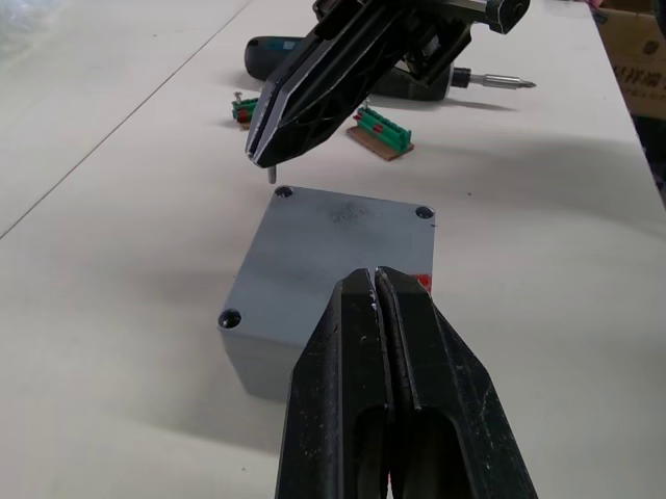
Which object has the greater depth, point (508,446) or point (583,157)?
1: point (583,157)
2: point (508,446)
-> 1
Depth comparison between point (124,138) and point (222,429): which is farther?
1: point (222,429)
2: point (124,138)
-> 2
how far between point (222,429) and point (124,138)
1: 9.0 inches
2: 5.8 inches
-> 1
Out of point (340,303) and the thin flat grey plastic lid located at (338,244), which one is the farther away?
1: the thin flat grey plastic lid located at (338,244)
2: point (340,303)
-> 1
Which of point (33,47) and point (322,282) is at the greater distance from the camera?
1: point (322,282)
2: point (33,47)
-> 2
